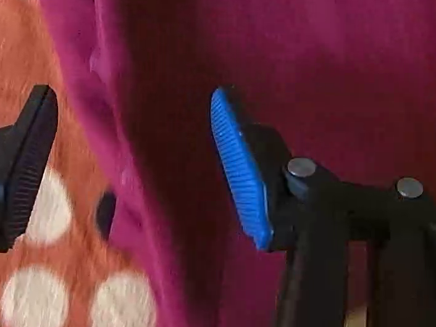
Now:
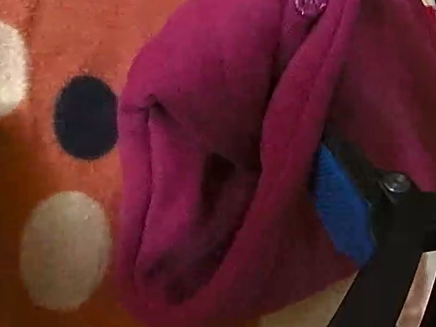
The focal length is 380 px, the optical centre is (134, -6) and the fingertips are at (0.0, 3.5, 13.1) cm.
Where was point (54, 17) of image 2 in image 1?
[76, 148]
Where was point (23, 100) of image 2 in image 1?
[74, 221]
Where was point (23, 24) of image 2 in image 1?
[58, 164]
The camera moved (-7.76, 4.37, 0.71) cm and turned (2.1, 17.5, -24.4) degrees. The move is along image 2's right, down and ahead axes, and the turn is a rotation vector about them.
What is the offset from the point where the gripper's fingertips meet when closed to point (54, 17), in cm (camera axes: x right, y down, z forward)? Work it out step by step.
In image 1: (76, 148)
Lens distortion: large, but it has little effect on this depth
Corrected for the turn = (76, 148) rotated by (-2.1, -17.5, 24.4) degrees = (-125, 115)
Parallax in x = -125 - 54 = -179 px
Pixels from centre = -125 - 134 = -259 px
Depth = (focal length * move right - pixels from centre * move ahead) / parallax = (380 * (-7.76) - (-259) * 0.71) / (-179) = (-2948.8 - (-183.89)) / (-179) = -2764.91 / (-179) = 15.4 cm
Right of the camera = (x - centre x) * depth / focal length = (54 - 134) * 15.4 / 380 = -3.2 cm
Down from the camera = (y - centre y) * depth / focal length = (17 - (-6)) * 15.4 / 380 = 0.9 cm
Offset = (right, down, depth) - fingertips = (-3.2, 0.9, 15.4) - (0.0, 3.5, 13.1) = (-3.2, -2.6, 2.3) cm
Would closing now pinch that exact spot? no
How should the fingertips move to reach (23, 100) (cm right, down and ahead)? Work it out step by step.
In image 1: (74, 221)
Lens distortion: too large to triangulate
Depth by eye ~ 12.1 cm
Right of the camera ~ -3.8 cm
Down from the camera ~ 3.6 cm
Offset = (right, down, depth) - fingertips = (-3.8, 3.6, 12.1) - (0.0, 3.5, 13.1) = (-3.8, 0.1, -1.0) cm
Would closing now pinch that exact spot? maybe
